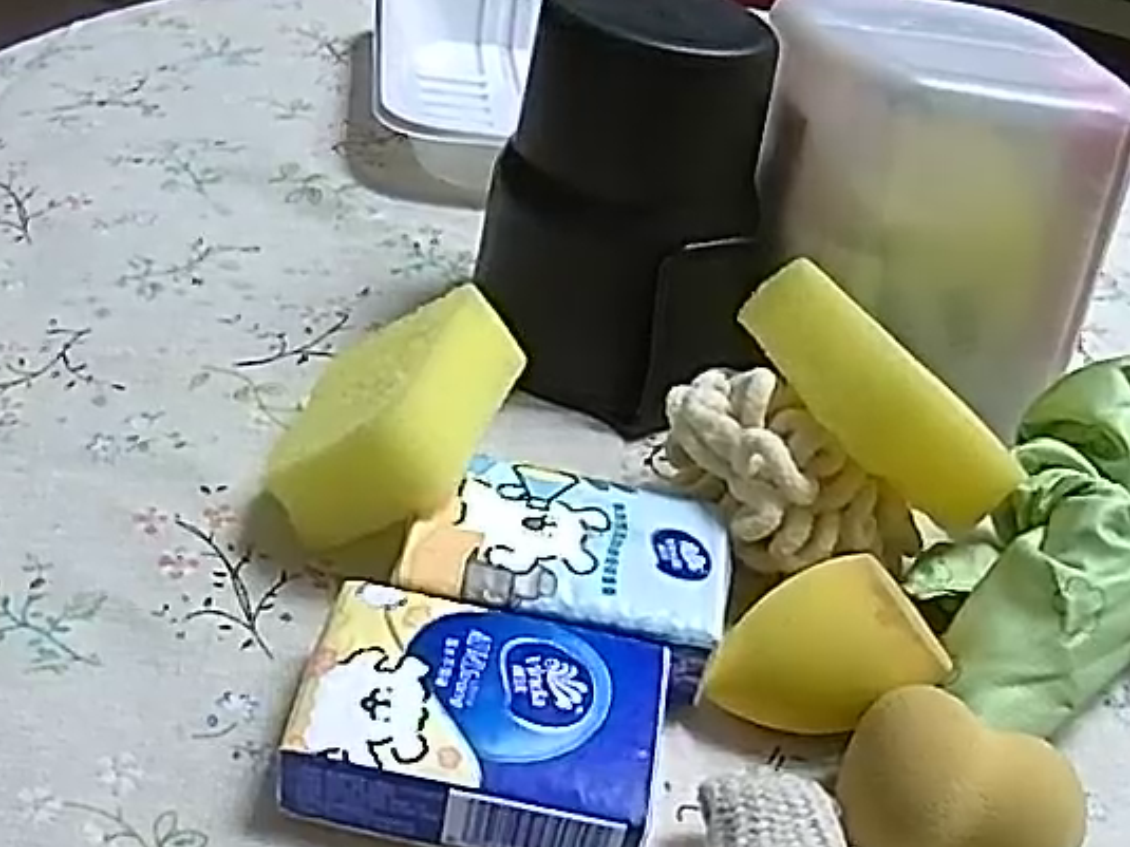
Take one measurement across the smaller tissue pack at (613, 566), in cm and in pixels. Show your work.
Physical size ~ 6.8 cm
Opposite edges: (452, 510), (727, 606)
Size in the image = sqrt((727 - 452)**2 + (606 - 510)**2) = 291 px
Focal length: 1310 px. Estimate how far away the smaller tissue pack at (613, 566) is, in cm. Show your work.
Distance = focal length * physical size / size in the image = 1310 * 6.8 / 291 = 30.6 cm
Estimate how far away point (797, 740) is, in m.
0.301
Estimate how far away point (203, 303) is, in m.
0.408
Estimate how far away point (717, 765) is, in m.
0.293
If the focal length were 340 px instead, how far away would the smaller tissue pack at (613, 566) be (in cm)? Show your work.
Distance = focal length * physical size / size in the image = 340 * 6.8 / 291 = 7.9 cm
